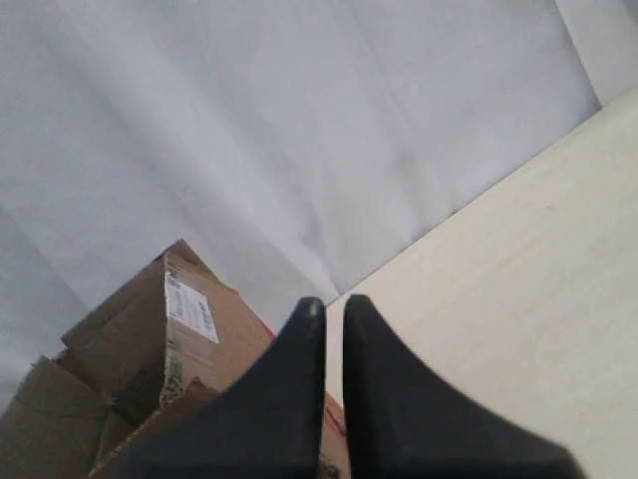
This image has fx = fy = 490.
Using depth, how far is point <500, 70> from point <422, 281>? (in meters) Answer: Around 0.288 meters.
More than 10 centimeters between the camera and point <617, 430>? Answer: Yep.
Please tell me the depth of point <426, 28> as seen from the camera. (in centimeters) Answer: Around 60.3 centimeters.
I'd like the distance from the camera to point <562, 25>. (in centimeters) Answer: Around 62.0 centimeters.
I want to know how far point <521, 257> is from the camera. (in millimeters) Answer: Around 509 millimeters.
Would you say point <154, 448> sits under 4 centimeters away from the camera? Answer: Nope.
